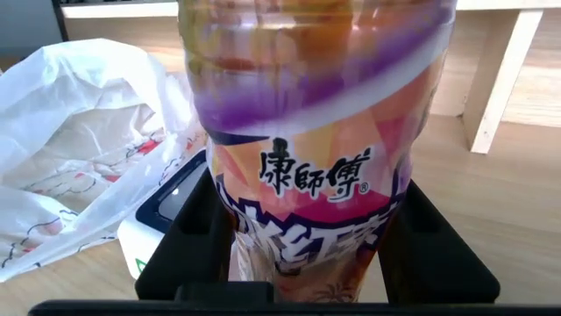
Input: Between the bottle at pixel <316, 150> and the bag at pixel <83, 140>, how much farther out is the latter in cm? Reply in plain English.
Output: The depth offset of the bag at pixel <83, 140> relative to the bottle at pixel <316, 150> is 37.3 centimetres.
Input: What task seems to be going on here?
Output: A gripper seems to be moving an item it has picked up, perhaps to scan or bag it.
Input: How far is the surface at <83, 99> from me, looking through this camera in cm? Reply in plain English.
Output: From the lens, the surface at <83, 99> is about 44.3 centimetres away.
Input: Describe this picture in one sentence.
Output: A black gripper holds a drink bottle with a colourful label above a wooden surface, with a white plastic bag and a white device with a dark window behind it.
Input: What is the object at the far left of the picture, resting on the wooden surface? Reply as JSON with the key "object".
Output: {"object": "white plastic bag"}
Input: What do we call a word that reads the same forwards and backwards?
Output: A word that reads the same in both directions is called a palindrome.
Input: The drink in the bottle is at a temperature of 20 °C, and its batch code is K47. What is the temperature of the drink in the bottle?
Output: The drink is at 20 °C.
